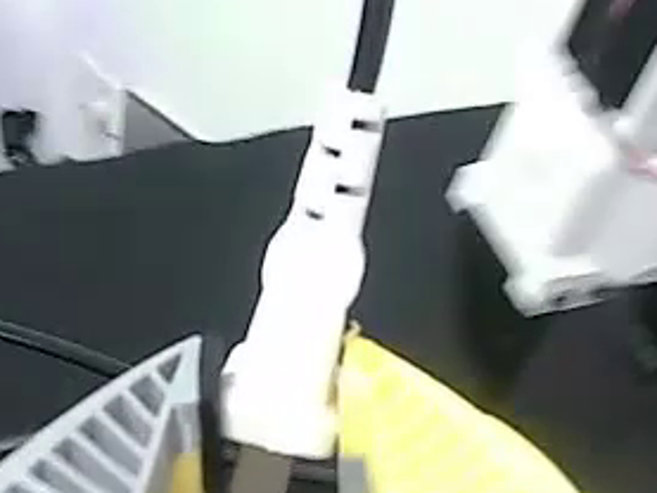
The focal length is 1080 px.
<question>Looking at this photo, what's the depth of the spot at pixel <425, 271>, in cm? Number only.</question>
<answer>46.7</answer>
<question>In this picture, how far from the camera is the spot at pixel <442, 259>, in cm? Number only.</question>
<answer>47.7</answer>
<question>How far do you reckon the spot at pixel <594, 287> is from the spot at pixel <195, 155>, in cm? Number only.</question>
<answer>32.4</answer>
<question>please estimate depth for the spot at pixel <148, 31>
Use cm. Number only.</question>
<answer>130.0</answer>
